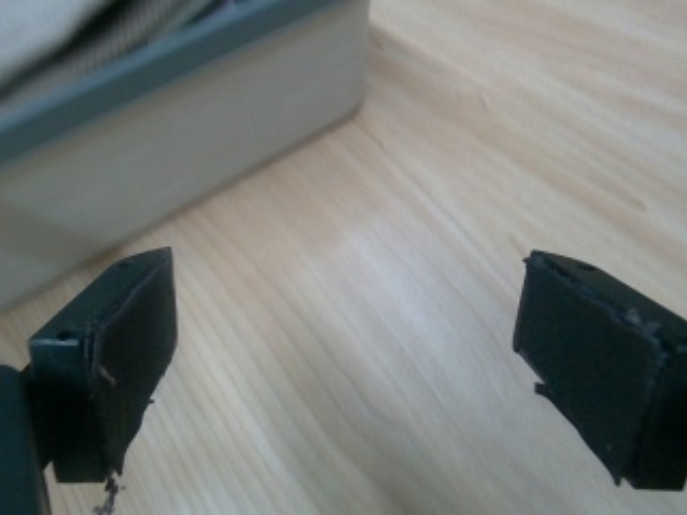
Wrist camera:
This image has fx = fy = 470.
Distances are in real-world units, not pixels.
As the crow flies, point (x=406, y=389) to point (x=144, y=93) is 15.0 cm.
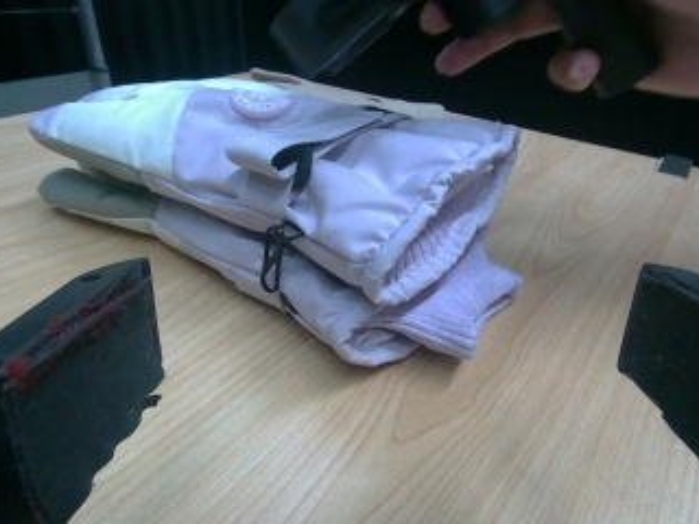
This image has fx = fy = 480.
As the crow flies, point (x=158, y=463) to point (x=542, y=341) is 15.3 cm.
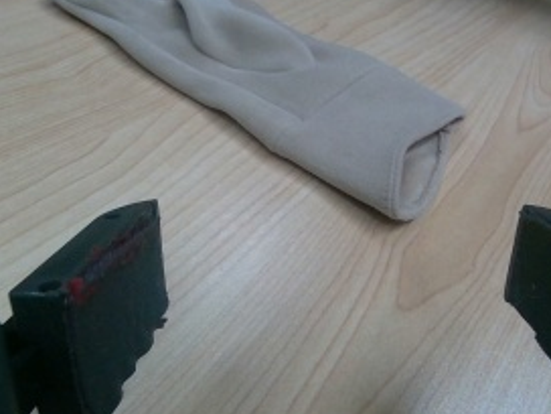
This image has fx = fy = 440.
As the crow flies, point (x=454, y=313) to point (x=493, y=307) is 1.4 cm.
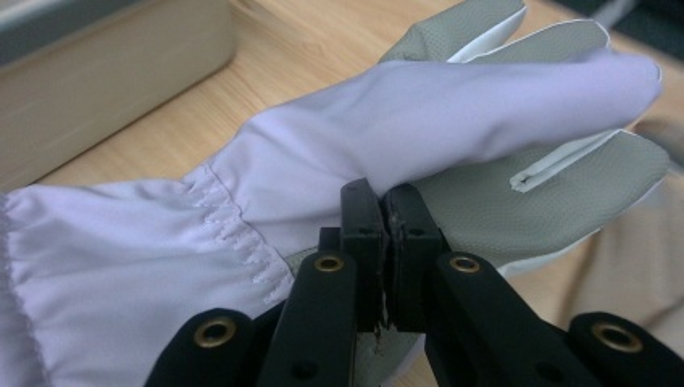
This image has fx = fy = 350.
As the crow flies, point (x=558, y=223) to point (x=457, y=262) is 8.5 cm.
